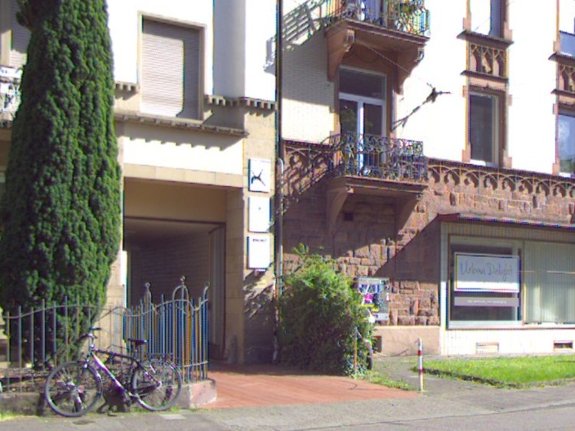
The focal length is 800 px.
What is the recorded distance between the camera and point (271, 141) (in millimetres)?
19281

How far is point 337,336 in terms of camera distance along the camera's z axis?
1612 centimetres

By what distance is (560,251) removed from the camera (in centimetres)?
2354

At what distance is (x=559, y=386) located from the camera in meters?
13.9

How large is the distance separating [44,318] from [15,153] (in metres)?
2.18

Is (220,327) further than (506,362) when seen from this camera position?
Yes

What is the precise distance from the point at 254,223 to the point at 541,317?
31.7 ft

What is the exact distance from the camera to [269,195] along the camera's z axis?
62.4ft

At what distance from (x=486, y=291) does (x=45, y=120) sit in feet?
60.4

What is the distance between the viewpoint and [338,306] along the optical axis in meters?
16.2

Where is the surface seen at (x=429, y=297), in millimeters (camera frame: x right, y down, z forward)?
(3772, 2091, 21053)

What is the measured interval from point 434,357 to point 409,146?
600 centimetres

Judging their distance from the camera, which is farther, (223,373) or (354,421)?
(223,373)

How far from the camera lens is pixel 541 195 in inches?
916

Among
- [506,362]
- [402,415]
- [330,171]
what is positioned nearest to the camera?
[402,415]

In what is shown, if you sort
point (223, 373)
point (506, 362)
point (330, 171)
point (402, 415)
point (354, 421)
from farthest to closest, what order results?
point (330, 171)
point (506, 362)
point (223, 373)
point (402, 415)
point (354, 421)

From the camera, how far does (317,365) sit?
1665 cm

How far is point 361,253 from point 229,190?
373 centimetres

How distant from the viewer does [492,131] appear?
898 inches

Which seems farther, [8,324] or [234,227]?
[234,227]

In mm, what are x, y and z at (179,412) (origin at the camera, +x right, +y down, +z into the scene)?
(-1435, 2527, 10674)

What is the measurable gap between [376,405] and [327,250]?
26.7 ft

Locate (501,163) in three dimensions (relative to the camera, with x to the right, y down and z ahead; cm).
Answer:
(608, -140, 2253)
